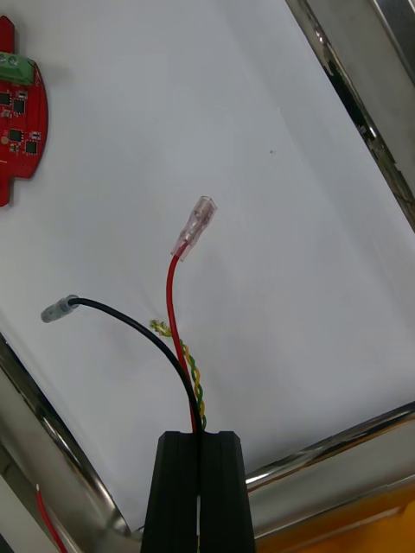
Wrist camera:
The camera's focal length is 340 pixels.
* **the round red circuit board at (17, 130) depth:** 164 millimetres
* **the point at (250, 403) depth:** 180 millimetres
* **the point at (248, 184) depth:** 160 millimetres
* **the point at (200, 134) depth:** 158 millimetres
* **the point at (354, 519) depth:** 153 millimetres
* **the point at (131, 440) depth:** 193 millimetres
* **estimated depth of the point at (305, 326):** 169 millimetres
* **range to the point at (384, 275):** 160 millimetres
